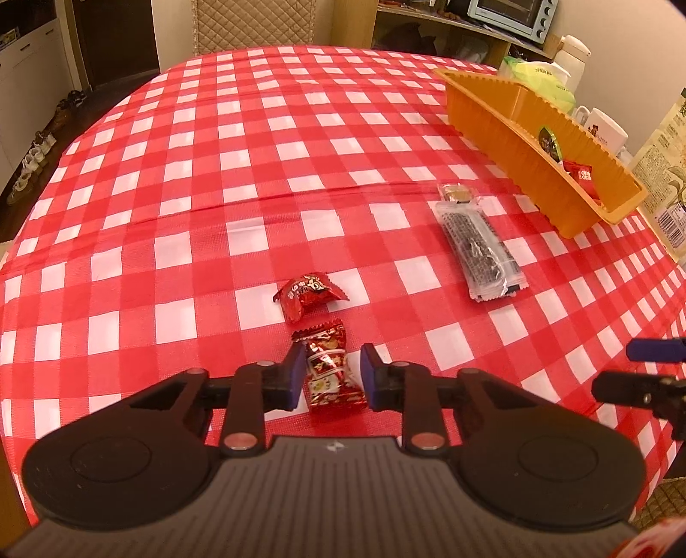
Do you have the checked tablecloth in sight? yes
